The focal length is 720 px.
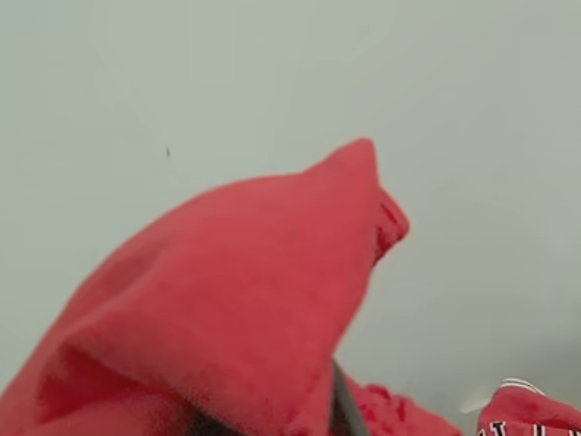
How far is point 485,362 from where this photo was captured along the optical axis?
3.804 ft

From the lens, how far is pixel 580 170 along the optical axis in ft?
3.920

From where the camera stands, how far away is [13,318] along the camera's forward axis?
0.637 m

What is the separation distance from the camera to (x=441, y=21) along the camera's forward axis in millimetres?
916

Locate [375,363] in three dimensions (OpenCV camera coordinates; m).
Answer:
(0.118, 0.202, 0.977)

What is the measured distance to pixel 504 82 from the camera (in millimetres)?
1022

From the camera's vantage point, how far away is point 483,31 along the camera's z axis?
38.18 inches

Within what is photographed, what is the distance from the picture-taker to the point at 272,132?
2.584 ft

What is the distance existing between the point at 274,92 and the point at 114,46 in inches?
7.44

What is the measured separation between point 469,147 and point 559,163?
235 mm

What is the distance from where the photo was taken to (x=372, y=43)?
0.851m

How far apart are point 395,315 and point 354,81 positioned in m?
0.329

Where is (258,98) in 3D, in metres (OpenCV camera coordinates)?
(-0.034, -0.123, 0.768)

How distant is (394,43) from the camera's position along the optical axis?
0.875m

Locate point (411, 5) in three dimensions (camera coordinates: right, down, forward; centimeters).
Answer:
(14.2, -24.7, 88.0)
